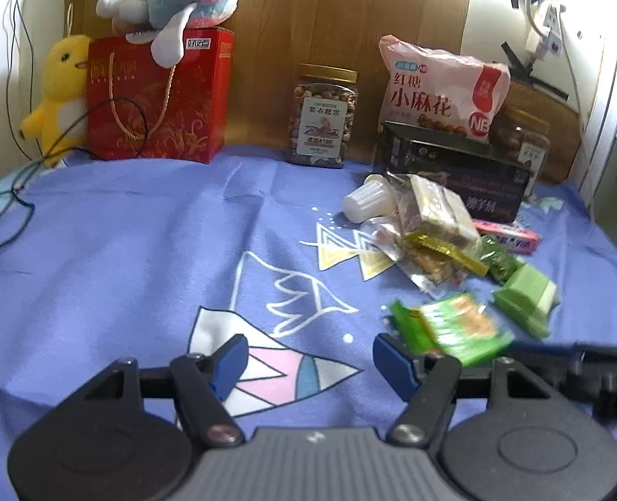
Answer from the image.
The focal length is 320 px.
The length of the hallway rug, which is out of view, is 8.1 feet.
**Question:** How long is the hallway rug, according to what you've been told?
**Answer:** The hallway rug is 8.1 feet long.

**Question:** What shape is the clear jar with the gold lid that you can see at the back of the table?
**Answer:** Roughly cylindrical

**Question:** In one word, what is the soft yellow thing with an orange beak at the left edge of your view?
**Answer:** Toy

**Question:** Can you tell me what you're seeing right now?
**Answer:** I see a table covered with a blue patterned cloth, with packaged snacks, jars, boxes and plush toys on it, and my dark gripper in the foreground.

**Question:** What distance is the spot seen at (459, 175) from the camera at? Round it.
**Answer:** 0.35 m

